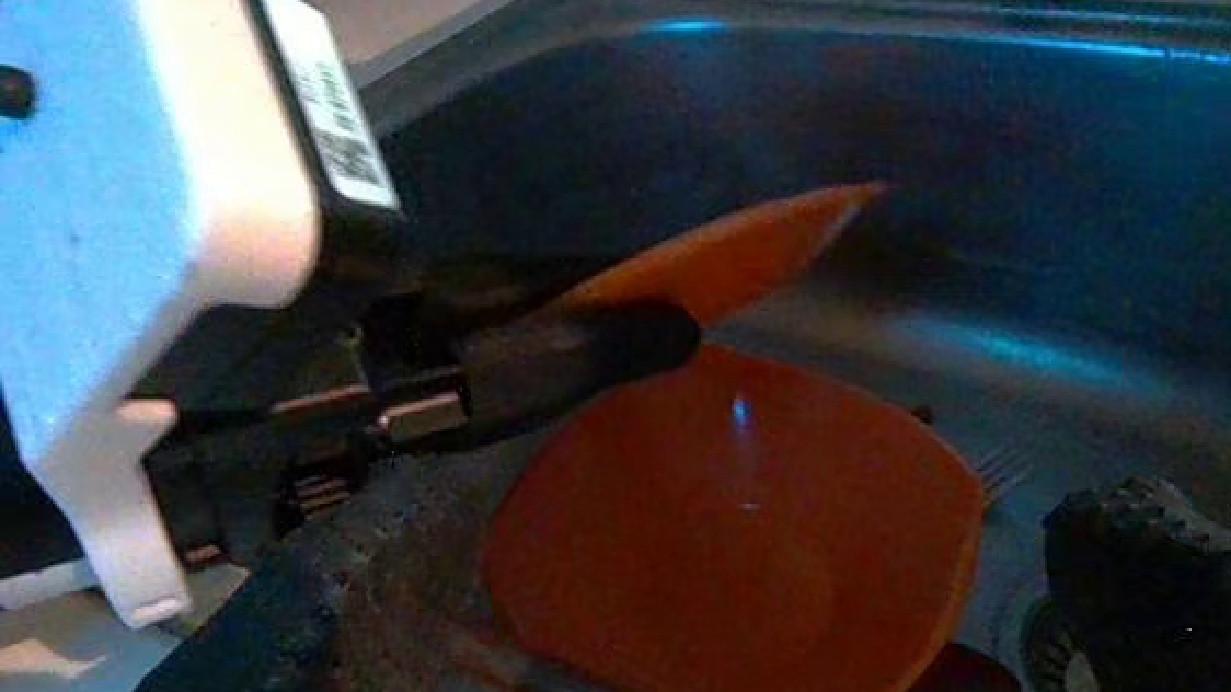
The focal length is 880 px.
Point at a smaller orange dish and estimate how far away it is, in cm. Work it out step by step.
Location: (741, 541)
Endpoints: (540, 458), (951, 627)
Apparent span = √((951 - 540)² + (627 - 458)²) = 444 px
Physical span ≈ 18.6 cm
Distance from the camera = focal length × physical span / apparent span = 880 × 18.6 / 444 = 36.9 cm
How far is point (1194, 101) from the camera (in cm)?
36.7
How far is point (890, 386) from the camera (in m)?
0.48
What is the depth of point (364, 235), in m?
0.09
